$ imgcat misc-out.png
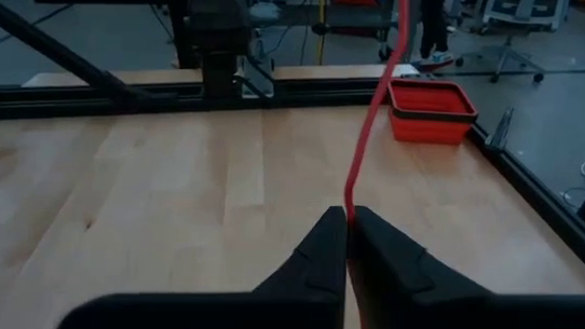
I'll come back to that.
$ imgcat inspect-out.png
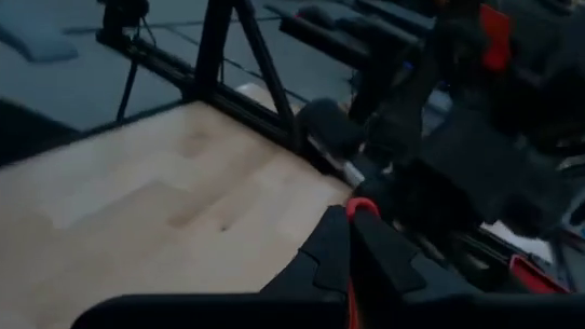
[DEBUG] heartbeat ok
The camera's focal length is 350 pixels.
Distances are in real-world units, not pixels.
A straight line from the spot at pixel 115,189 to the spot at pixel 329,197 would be 31.0 centimeters long.
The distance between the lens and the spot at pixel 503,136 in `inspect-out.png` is 15.0 centimeters.
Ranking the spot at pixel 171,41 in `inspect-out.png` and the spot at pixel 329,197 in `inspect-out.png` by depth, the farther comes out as the spot at pixel 171,41 in `inspect-out.png`.
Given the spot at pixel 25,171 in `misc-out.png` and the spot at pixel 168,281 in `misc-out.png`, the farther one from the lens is the spot at pixel 25,171 in `misc-out.png`.
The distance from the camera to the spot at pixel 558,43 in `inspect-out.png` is 15.9 centimeters.
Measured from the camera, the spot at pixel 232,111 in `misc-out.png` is 55.2 centimeters away.
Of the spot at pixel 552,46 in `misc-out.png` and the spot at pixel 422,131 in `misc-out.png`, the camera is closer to the spot at pixel 422,131 in `misc-out.png`.
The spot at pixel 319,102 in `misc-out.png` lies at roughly 56.5 centimeters from the camera.
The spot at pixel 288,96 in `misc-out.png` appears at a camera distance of 56.0 centimeters.
